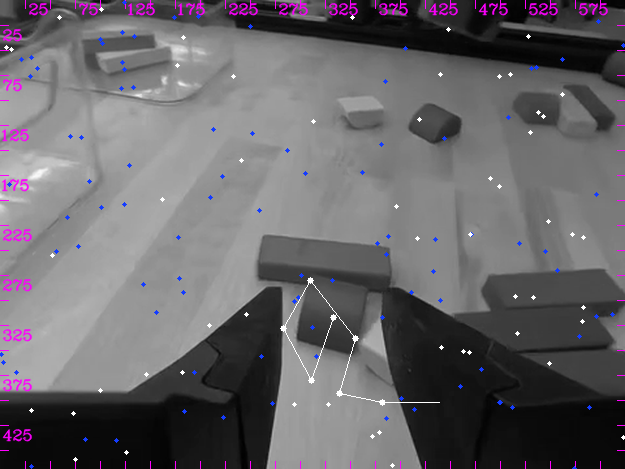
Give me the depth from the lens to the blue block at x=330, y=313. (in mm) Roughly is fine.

206

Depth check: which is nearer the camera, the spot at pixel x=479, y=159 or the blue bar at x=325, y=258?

blue bar at x=325, y=258

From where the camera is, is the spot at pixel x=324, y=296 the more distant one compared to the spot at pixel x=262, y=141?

No.

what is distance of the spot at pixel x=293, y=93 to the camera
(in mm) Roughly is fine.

430

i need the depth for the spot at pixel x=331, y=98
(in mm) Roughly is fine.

427

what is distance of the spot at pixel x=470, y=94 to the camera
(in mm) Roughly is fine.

455

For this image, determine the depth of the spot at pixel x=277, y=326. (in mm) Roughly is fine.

89

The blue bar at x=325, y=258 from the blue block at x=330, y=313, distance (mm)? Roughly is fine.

40

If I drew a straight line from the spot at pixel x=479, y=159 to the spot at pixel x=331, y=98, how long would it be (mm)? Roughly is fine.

158

